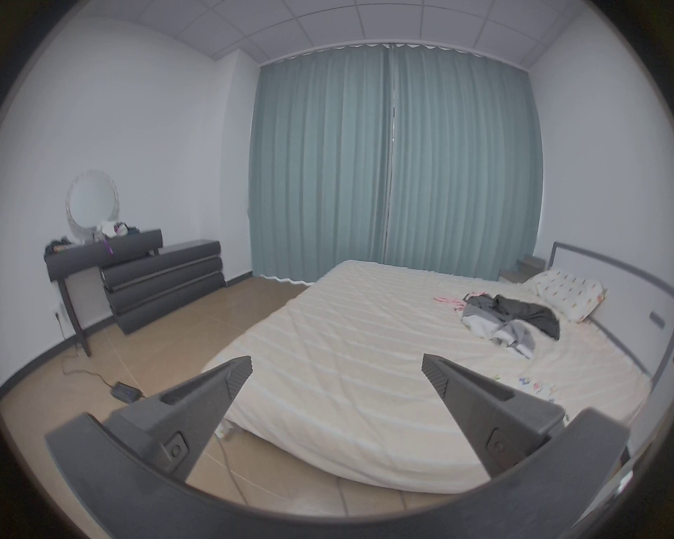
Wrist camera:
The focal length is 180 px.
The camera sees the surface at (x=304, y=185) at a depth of 1.854 m.
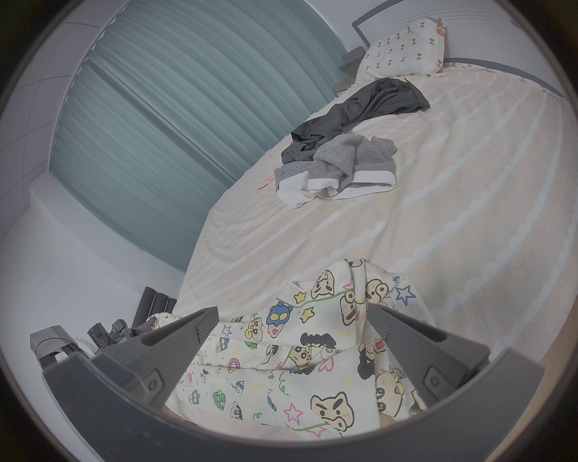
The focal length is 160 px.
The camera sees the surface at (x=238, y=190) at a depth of 1.024 m.
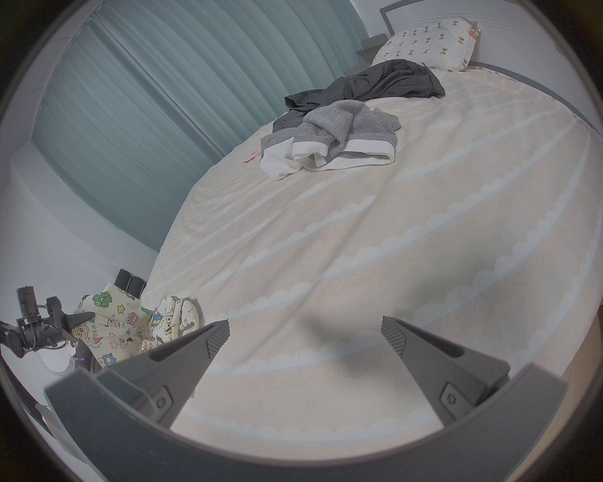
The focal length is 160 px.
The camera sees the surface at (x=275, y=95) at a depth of 1.029 m.
